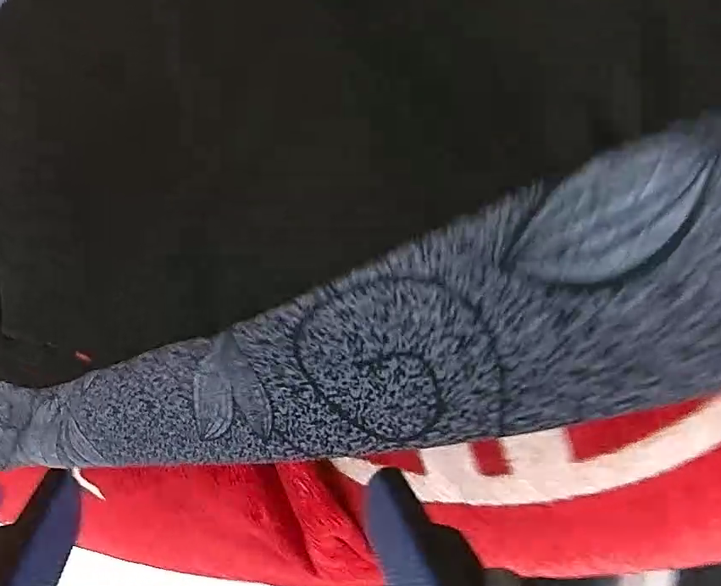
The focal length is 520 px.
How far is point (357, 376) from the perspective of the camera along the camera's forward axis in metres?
0.14

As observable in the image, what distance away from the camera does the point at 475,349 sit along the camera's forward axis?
0.12 metres

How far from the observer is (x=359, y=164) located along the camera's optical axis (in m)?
0.13

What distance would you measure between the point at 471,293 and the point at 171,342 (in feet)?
0.37

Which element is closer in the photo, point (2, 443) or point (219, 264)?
point (219, 264)

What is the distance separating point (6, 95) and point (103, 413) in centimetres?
21.1

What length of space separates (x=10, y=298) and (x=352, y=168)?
23.0 cm

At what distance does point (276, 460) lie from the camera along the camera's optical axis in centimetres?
16.9

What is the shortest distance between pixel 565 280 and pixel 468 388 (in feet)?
0.12

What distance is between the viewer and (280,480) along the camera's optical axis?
0.715ft

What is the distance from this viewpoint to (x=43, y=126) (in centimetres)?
22.9

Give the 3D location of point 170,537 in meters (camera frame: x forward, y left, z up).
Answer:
(0.254, 0.099, -0.134)

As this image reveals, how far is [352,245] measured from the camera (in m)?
0.14

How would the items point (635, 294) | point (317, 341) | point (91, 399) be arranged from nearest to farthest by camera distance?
point (635, 294), point (317, 341), point (91, 399)

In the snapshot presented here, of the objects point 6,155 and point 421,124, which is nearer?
point 421,124

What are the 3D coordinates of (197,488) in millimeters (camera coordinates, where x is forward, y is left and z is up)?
(226, 73, -91)

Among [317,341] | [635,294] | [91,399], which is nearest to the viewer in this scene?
[635,294]

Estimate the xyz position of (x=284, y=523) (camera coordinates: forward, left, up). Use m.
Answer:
(0.220, 0.031, -0.103)

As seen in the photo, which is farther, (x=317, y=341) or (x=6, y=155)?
(x=6, y=155)

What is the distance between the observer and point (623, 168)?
0.321ft

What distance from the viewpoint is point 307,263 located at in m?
0.14

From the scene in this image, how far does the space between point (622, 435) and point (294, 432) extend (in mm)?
99
